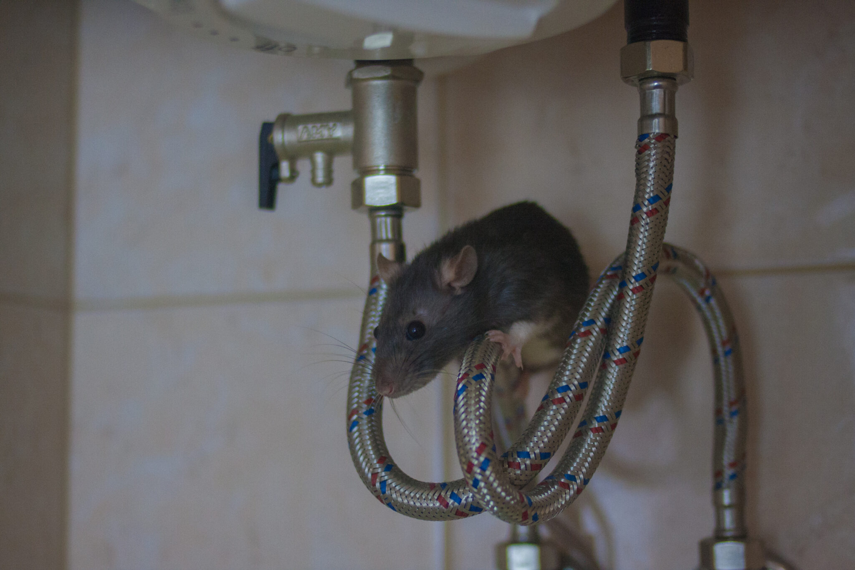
The true width of the rat is 60 mm.
Judging from the image, the pipe fitting at 385,133 is about 52 mm long.
Taking its longest dimension, the black lever handle at 267,169 measures about 33 mm.
Judging by eye, the pipe fitting at 385,133 is 418 mm from the camera.
Lengthwise, the hex nut at 385,72 comes in at around 28 mm.
Measured from the camera, the rat is 433 mm away.
